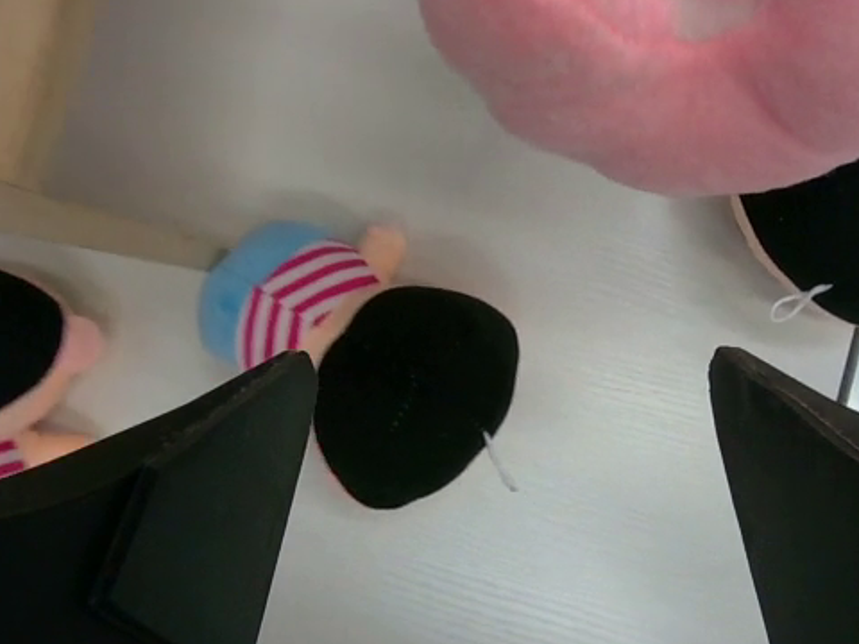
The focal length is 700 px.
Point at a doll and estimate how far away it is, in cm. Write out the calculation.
Pixel: (417, 362)
Edge pixels: (256, 231), (475, 453)
Span in pixels = sqrt((475 - 256)^2 + (453 - 231)^2) = 312 px
True span: about 16.1 cm
Depth = focal length * true span / span in pixels = 700 * 16.1 / 312 = 36.1 cm
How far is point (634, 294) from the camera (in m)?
0.421
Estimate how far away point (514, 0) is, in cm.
10.2
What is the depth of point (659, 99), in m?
0.122
